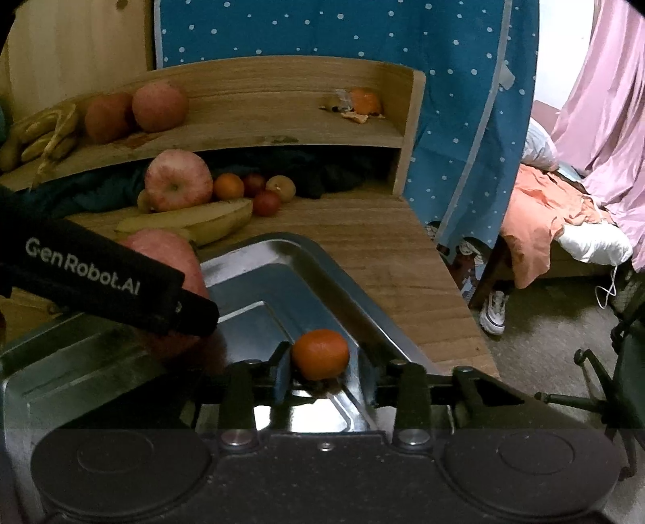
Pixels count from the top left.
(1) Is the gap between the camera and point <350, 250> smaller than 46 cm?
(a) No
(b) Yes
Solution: (b)
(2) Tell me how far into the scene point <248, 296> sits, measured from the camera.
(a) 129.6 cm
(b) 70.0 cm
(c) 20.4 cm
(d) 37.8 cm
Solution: (c)
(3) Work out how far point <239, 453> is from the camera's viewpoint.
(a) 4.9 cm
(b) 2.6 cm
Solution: (a)
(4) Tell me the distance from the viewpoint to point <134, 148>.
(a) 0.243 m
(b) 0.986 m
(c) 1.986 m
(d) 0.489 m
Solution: (a)
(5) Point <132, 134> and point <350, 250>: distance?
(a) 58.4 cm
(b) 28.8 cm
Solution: (b)
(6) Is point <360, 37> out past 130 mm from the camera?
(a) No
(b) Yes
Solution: (b)
